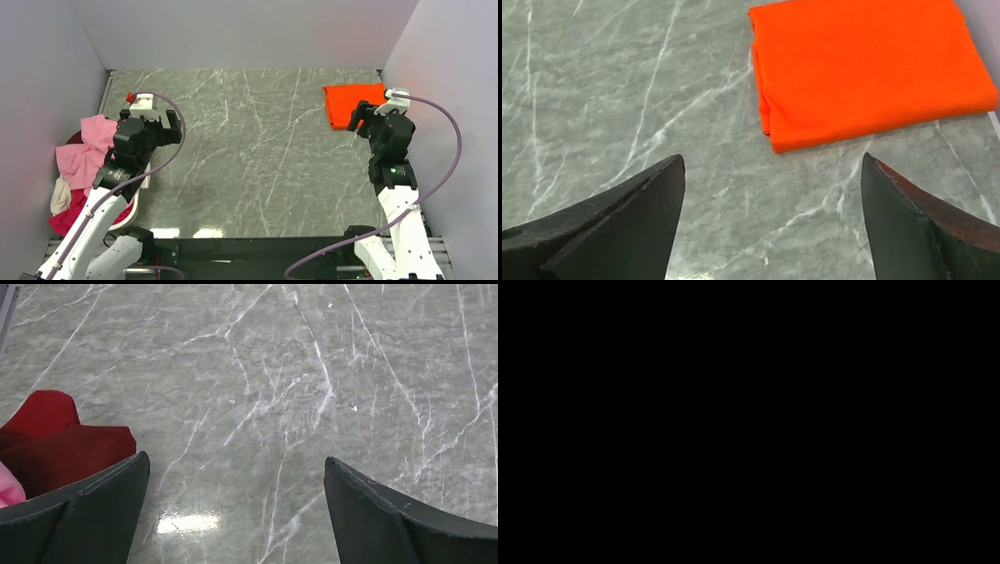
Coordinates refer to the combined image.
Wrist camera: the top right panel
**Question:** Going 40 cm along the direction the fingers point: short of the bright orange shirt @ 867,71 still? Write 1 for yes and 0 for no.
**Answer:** 0

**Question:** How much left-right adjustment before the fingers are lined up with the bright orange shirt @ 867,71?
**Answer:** Right: 0.094 m

